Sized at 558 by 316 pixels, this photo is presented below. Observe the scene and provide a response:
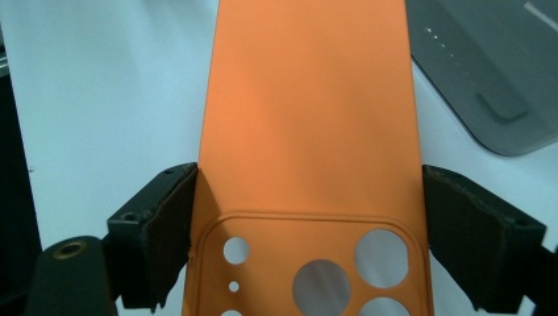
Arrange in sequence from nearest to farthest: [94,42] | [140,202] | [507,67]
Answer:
1. [140,202]
2. [507,67]
3. [94,42]

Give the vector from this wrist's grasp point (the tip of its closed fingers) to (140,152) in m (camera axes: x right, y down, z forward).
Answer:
(-0.088, -0.010, 0.051)

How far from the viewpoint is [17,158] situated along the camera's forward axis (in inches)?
6.52

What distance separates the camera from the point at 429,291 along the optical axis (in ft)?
0.246

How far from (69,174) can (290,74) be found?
5.71 inches

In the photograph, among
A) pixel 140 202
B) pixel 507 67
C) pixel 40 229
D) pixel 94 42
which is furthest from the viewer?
pixel 94 42

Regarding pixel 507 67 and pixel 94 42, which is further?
pixel 94 42

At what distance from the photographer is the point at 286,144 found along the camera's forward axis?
8.5 cm

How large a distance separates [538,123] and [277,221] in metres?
0.170

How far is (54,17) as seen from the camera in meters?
0.200

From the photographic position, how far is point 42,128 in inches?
6.75

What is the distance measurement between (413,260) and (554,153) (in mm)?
139

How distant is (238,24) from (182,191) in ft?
0.198

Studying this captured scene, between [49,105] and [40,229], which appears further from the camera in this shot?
[49,105]

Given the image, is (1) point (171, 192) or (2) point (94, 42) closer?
(1) point (171, 192)

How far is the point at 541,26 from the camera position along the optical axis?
18.0 centimetres

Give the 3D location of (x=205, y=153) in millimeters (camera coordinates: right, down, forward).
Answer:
(-22, -1, 85)

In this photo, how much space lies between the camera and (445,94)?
16.6cm

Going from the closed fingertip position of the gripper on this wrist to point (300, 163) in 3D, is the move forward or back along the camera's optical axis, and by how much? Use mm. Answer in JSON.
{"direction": "back", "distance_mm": 29}

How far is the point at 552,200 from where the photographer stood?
145 millimetres

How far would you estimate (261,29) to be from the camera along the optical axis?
9.7 centimetres

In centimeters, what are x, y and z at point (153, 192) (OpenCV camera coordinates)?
(-3.0, 0.8, 6.9)

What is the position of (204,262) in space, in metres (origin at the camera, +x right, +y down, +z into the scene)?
(-0.020, 0.028, 0.076)

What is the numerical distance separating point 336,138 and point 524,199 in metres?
0.128

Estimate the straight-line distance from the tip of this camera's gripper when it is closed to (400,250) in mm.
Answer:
70

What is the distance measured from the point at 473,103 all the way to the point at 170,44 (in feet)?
0.626

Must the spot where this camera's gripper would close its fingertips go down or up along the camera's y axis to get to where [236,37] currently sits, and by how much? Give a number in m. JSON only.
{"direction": "up", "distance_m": 0.047}
